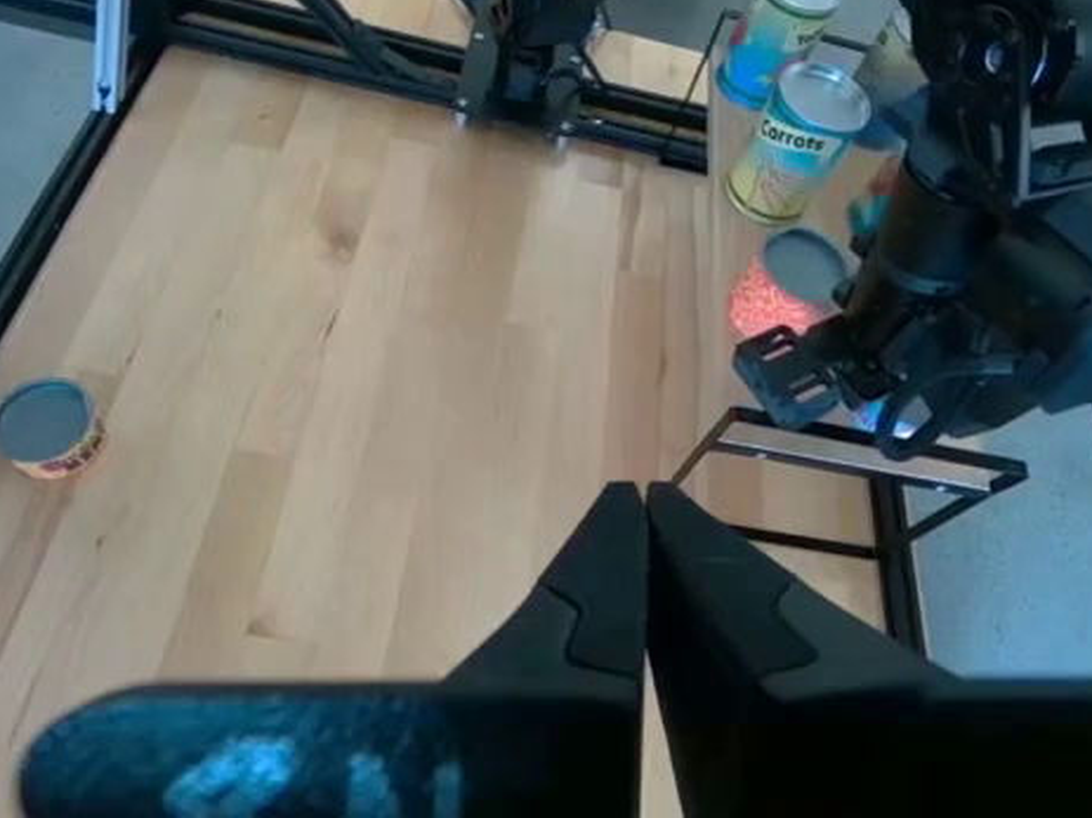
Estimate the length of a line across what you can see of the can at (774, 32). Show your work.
True span ≈ 5.9 cm
Edges: (742, 16), (808, 49)
Span in the image = √((808 - 742)² + (49 - 16)²) = 74 px
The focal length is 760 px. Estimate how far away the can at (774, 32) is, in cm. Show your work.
Depth = focal length · true span / span in the image = 760 · 5.9 / 74 = 60.6 cm
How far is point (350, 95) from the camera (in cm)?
77.7
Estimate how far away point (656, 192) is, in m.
0.798
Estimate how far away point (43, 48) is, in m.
1.771
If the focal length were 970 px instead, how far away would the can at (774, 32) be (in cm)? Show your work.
Depth = focal length · true span / span in the image = 970 · 5.9 / 74 = 77.3 cm
